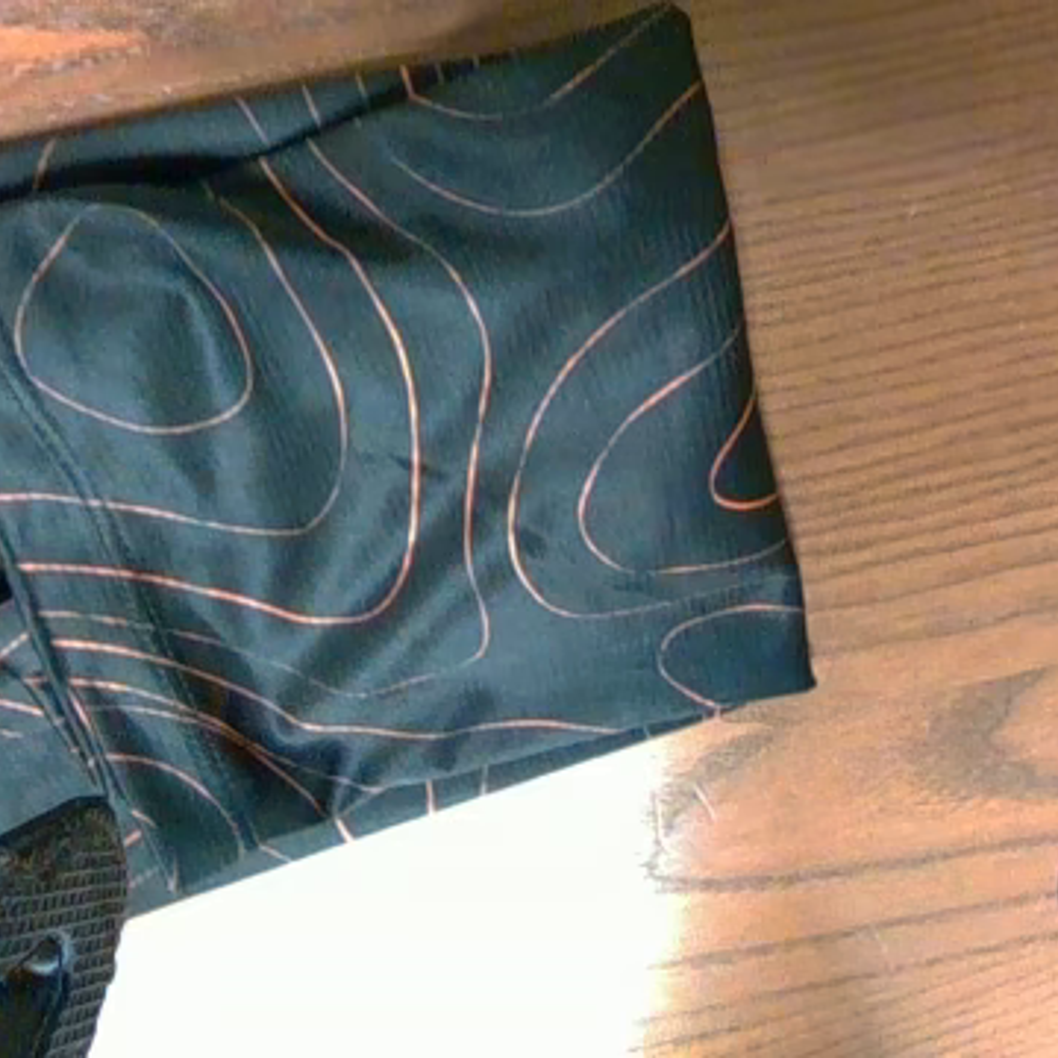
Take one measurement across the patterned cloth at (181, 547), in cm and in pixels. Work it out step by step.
Physical size ~ 16.9 cm
Endpoints: (93, 133), (250, 871)
Apparent size = sqrt((250 - 93)**2 + (871 - 133)**2) = 755 px
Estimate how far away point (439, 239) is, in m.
0.18
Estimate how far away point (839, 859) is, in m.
0.27
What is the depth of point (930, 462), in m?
0.23
